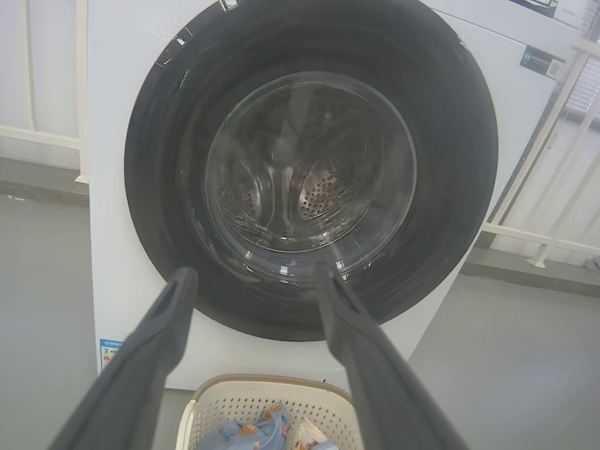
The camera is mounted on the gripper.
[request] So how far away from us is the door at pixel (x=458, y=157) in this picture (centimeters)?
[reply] 38.7 centimeters from the camera.
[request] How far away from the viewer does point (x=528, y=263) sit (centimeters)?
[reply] Estimated at 151.6 centimeters.
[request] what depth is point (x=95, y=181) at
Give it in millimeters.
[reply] 350 millimeters from the camera.
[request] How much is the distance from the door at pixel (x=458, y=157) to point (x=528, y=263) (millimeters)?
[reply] Just about 1440 millimeters.
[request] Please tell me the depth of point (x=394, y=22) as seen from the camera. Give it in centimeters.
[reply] Estimated at 31.0 centimeters.
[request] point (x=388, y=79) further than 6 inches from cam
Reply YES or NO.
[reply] YES.
